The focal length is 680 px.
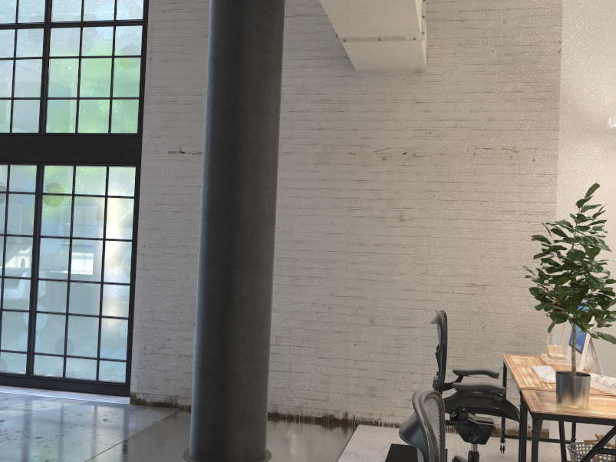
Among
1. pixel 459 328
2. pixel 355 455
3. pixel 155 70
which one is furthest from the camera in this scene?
pixel 155 70

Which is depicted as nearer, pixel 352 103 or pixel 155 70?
pixel 352 103

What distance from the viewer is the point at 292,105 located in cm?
596

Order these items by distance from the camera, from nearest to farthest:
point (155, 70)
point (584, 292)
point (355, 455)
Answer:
point (584, 292) → point (355, 455) → point (155, 70)

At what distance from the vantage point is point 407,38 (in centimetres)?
489

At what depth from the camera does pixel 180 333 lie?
609cm

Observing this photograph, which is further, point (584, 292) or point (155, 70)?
point (155, 70)

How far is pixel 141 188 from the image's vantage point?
245 inches

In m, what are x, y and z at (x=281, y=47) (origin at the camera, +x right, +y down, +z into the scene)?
(-0.19, -1.28, 4.77)

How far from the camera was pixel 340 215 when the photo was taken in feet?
19.1

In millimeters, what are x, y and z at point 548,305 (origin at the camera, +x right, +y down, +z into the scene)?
(1121, 348, 3156)

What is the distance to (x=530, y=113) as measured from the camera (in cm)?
553

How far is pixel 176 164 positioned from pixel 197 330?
203cm

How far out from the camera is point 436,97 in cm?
569

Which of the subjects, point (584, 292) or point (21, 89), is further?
point (21, 89)

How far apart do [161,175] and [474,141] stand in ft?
9.11

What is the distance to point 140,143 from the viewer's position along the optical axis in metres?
6.53

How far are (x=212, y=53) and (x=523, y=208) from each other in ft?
9.01

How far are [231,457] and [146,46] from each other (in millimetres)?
3780

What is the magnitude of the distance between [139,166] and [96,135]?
56 cm

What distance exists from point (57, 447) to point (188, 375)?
148 cm

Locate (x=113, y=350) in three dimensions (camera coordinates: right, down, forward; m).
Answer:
(-1.88, 1.15, 6.57)

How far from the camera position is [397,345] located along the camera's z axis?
18.6 feet
